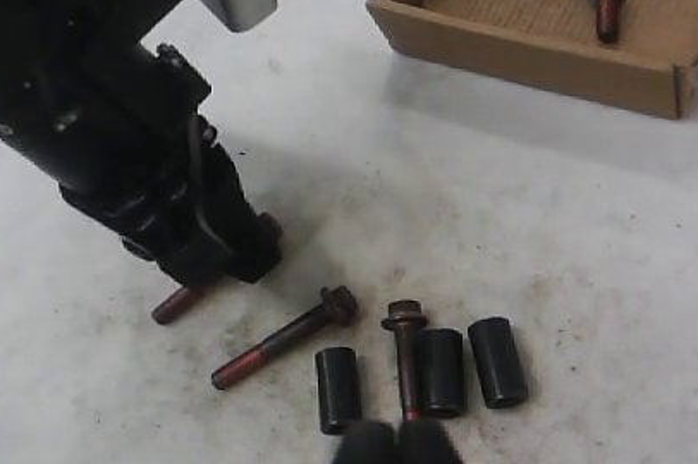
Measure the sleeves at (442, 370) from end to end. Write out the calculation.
Physical size ≈ 3.7 cm
Edge pixels: (439, 328), (446, 419)
Size in the image = √((446 − 439)² + (419 − 328)²) = 91 px
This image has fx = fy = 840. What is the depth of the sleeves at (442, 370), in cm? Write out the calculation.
Distance from the camera = focal length × physical size / size in the image = 840 × 3.7 / 91 = 34.2 cm
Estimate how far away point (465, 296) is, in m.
0.367
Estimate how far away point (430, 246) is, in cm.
38.3
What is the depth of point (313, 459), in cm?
35.8
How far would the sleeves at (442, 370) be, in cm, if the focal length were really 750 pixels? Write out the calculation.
Distance from the camera = focal length × physical size / size in the image = 750 × 3.7 / 91 = 30.5 cm
